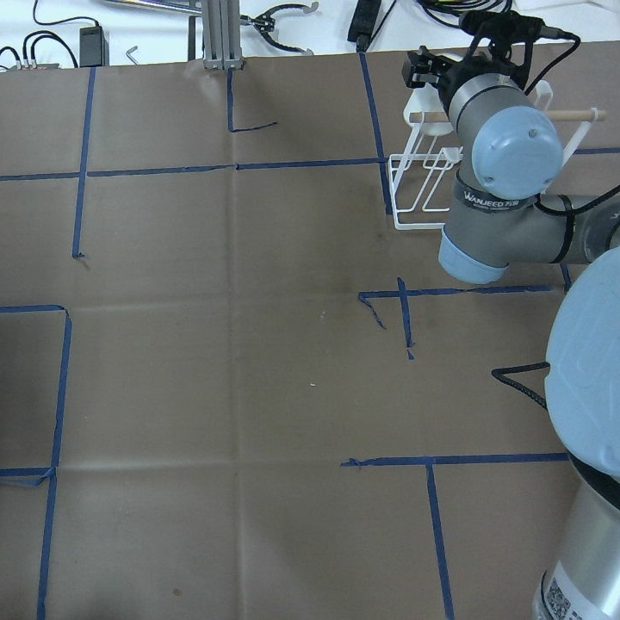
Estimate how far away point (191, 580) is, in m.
0.735
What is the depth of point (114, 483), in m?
0.787
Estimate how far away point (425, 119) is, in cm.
79.4
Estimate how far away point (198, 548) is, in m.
0.748
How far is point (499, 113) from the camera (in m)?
0.571
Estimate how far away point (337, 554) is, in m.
0.738
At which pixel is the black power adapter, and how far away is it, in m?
(94, 47), 1.200 m
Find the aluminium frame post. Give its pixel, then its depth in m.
(220, 18), 0.972 m
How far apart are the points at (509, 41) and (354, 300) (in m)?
0.377
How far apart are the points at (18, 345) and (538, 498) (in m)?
0.722
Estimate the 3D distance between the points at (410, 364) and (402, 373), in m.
0.017
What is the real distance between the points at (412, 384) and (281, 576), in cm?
30.5
